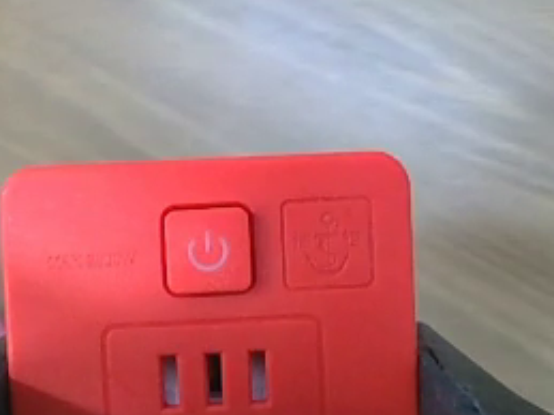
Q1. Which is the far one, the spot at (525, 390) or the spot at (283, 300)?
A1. The spot at (525, 390)

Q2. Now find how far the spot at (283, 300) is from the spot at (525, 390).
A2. Roughly 17.1 centimetres

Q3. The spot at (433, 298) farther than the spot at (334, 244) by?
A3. Roughly 15.6 centimetres

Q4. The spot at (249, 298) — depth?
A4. Roughly 12.0 centimetres

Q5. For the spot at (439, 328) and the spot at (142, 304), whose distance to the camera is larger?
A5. The spot at (439, 328)

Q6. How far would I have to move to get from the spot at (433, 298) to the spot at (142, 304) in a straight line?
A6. Roughly 17.4 centimetres

